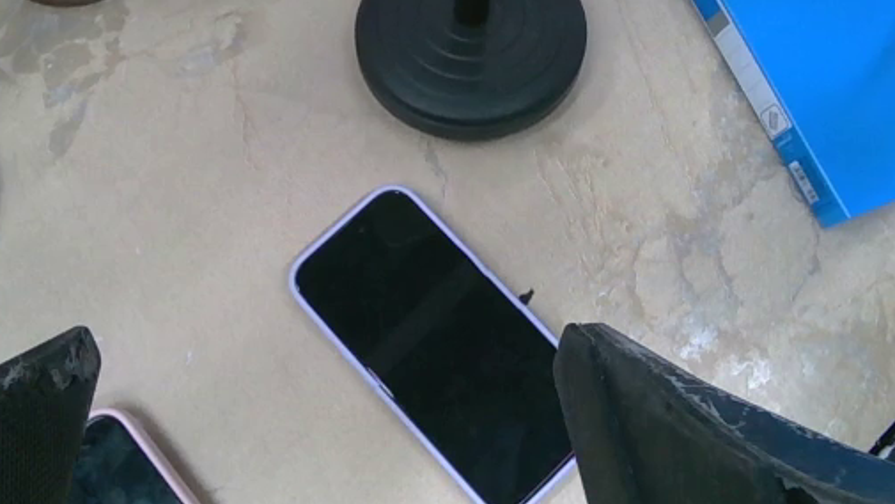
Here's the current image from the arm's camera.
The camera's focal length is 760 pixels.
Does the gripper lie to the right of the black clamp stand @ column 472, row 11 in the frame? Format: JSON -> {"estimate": false}
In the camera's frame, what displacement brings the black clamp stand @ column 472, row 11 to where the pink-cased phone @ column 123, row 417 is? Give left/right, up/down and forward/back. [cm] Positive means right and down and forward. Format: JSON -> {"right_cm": -16, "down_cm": 18, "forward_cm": -1}
